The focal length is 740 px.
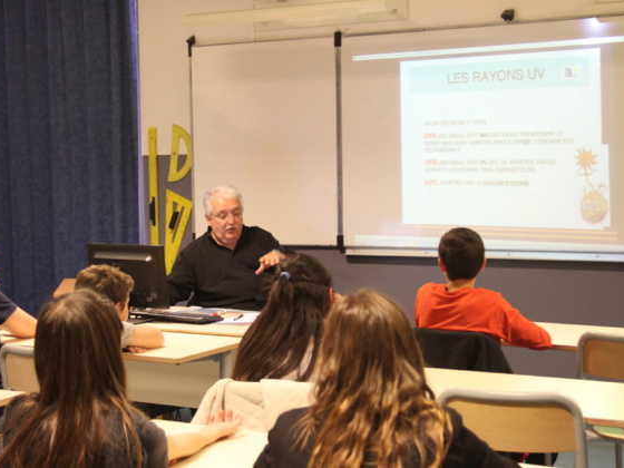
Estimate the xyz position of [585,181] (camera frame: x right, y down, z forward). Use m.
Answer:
(1.60, -0.31, 4.37)

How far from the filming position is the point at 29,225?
5.90 m

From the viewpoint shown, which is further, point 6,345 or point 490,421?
point 6,345

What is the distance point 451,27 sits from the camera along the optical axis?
4619 millimetres

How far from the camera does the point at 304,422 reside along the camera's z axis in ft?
4.40

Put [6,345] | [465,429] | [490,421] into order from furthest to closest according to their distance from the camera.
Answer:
1. [6,345]
2. [490,421]
3. [465,429]

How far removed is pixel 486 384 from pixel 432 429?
1118mm

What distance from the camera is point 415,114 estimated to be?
4.74 metres

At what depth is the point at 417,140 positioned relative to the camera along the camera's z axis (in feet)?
15.6

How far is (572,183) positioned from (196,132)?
8.45ft

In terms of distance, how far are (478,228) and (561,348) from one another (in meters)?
1.64

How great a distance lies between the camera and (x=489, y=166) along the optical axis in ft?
15.0

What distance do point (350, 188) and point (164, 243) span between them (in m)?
1.48

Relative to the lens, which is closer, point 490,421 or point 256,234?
point 490,421

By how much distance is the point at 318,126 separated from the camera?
16.3ft

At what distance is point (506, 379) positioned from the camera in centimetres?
241

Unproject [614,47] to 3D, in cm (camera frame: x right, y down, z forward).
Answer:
(174, -107, 428)

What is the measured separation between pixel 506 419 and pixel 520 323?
3.29 feet

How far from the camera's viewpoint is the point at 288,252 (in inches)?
178

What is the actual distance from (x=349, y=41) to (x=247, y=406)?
3444 mm

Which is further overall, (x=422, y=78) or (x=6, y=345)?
(x=422, y=78)

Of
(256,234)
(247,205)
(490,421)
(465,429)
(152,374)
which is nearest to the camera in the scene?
(465,429)

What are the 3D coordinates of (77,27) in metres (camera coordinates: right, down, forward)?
(-1.79, -1.58, 5.64)
